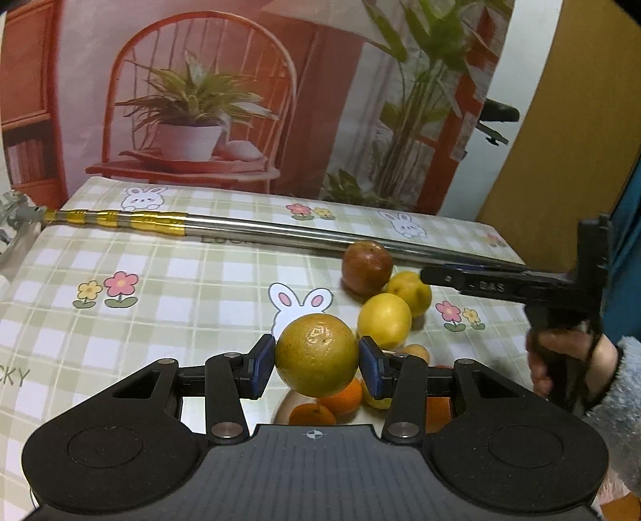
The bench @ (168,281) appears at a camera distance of 12 inches.
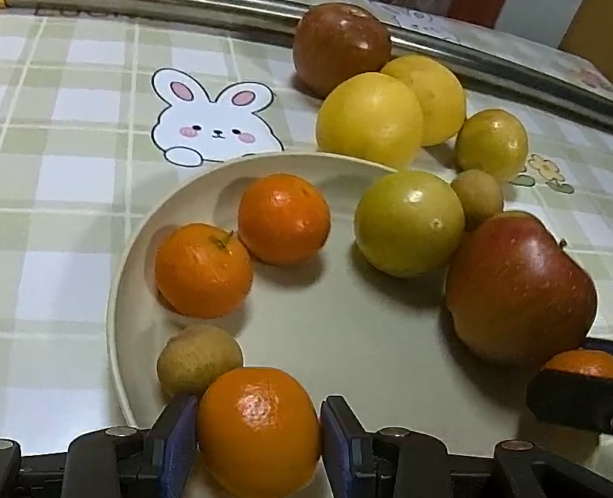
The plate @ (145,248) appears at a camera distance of 8 inches.
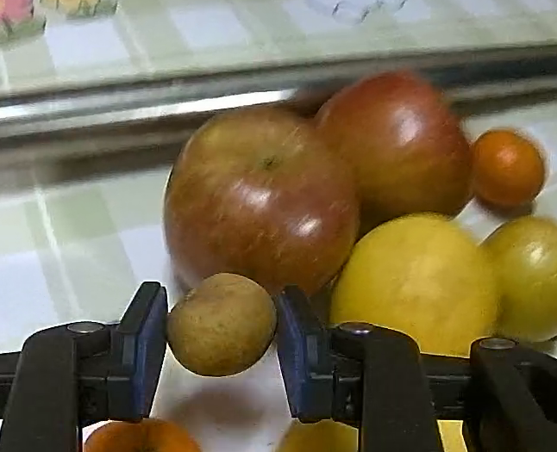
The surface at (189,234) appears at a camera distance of 7 inches.
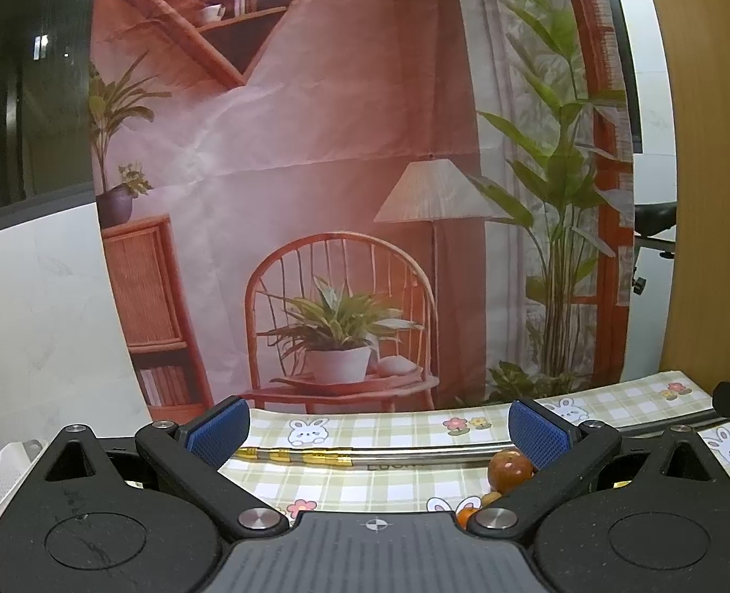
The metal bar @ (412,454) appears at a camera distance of 22 inches.
